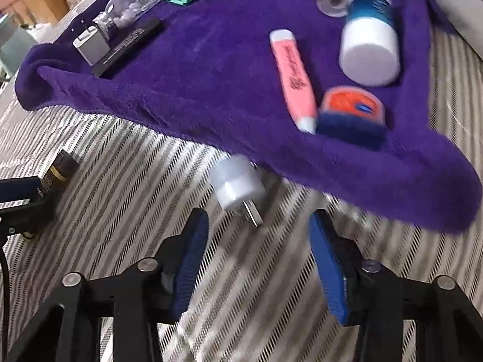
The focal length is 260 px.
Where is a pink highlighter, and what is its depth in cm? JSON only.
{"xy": [298, 93], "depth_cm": 14.3}
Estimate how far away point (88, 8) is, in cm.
22.5
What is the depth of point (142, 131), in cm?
16.8
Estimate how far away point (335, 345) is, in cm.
9.3
